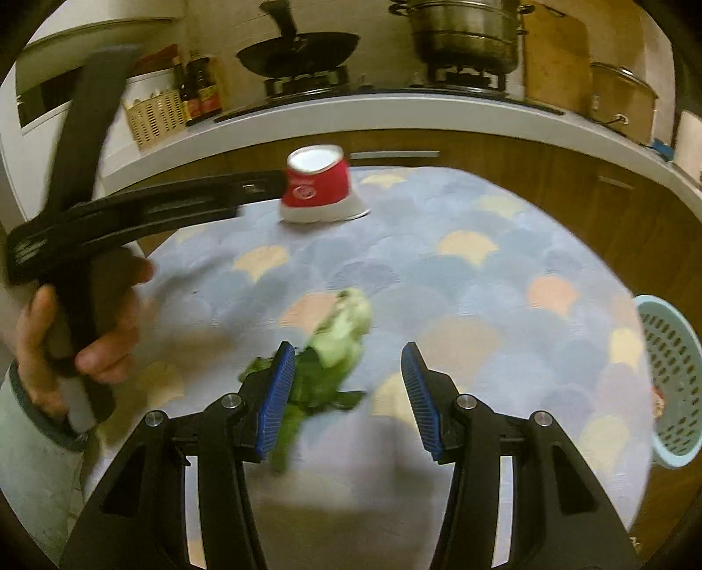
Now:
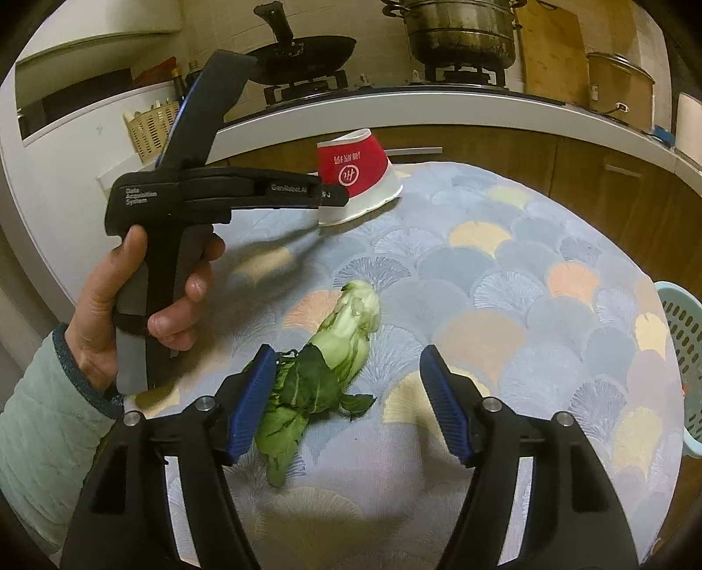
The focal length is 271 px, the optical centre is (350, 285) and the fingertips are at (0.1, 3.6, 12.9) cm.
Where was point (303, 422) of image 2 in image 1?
[301, 415]
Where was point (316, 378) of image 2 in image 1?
[314, 376]
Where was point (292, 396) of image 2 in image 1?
[297, 393]
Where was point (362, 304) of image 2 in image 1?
[358, 309]
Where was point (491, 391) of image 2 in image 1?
[465, 392]
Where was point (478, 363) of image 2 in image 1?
[454, 366]
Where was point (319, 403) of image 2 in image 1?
[316, 398]
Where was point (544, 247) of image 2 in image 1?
[528, 258]
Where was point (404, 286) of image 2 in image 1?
[392, 292]
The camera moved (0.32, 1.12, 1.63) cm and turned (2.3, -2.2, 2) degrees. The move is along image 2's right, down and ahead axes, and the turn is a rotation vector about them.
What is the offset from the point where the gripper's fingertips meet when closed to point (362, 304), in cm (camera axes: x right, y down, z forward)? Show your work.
In image 1: (358, 309)
Lens distortion: small
Without the rotation = (358, 309) rotated by (-2.3, 2.2, -2) degrees = (370, 320)
Disparity in y = 320 - 304 = 16 px
Pixels from centre = 320 - 285 = 35 px
Depth = (focal length · move down - pixels from centre · move ahead) / disparity = (271 · 1.12 - 35 · 1.63) / 16 = (303.52 - 57.05) / 16 = 246.47 / 16 = 15.4 cm
Right of the camera = (x - centre x) · depth / focal length = (362 - 350) · 15.4 / 271 = 0.7 cm
Down from the camera = (y - centre y) · depth / focal length = (304 - 285) · 15.4 / 271 = 1.1 cm
From the fingertips = (right, down, depth) - fingertips = (0.7, 1.1, 15.4) - (0.1, 3.6, 12.9) = (0.6, -2.5, 2.5) cm
Would the fingertips close on that exact spot? no
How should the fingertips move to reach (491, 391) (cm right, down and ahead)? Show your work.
In image 1: (465, 392)
Lens distortion: too large to triangulate
Depth ≈ 12.3 cm
Right of the camera ≈ 7.6 cm
Down from the camera ≈ 5.7 cm
From the fingertips = (right, down, depth) - fingertips = (7.6, 5.7, 12.3) - (0.1, 3.6, 12.9) = (7.5, 2.1, -0.6) cm
Would the fingertips close on that exact spot? no
